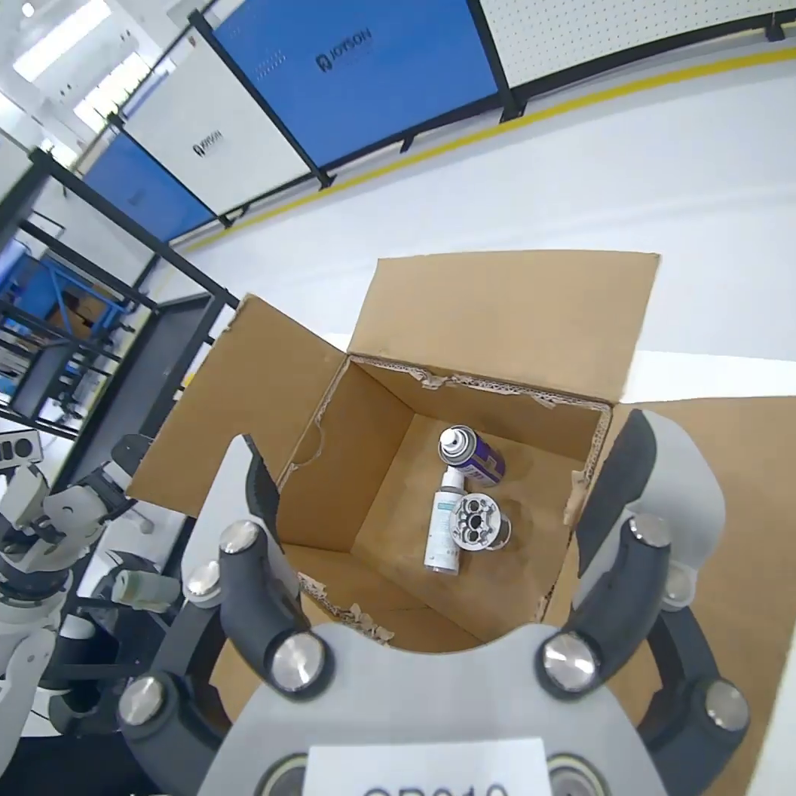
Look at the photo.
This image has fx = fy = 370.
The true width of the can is 1.6 inches.
